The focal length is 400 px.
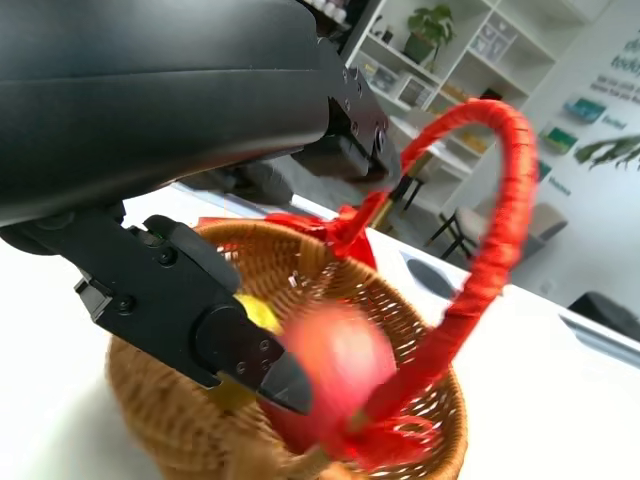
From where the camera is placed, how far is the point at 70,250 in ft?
0.239

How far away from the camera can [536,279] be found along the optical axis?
2.824 meters

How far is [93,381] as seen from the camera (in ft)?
0.710

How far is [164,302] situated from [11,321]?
197mm

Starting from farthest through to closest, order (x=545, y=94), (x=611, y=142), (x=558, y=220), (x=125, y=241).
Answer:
(x=545, y=94) → (x=558, y=220) → (x=611, y=142) → (x=125, y=241)

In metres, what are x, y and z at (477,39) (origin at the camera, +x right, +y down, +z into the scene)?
(1.266, -1.674, 3.278)

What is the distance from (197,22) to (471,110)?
0.358 ft

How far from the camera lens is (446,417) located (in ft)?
0.683

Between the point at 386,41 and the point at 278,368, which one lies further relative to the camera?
the point at 386,41

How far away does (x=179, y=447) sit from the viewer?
0.143m

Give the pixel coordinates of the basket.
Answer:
[160, 399]

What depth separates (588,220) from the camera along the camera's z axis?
261.1 centimetres

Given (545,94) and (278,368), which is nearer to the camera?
(278,368)

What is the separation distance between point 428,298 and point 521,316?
205 millimetres

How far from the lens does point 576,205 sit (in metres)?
2.723

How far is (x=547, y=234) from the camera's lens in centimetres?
271.6

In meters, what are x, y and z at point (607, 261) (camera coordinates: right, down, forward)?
(1.745, 0.133, 2.432)

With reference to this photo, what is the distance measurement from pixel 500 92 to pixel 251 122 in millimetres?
4109

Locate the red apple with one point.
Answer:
[336,376]
